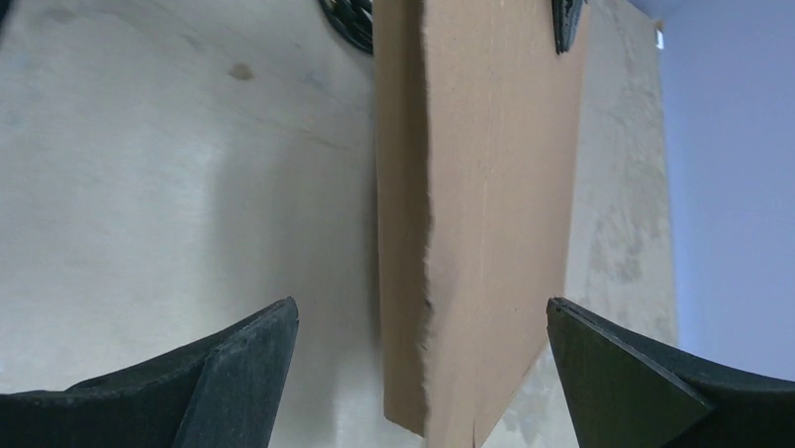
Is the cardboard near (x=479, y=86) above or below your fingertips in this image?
above
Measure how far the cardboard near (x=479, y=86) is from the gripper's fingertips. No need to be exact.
8 centimetres
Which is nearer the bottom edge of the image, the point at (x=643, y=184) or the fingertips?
the fingertips
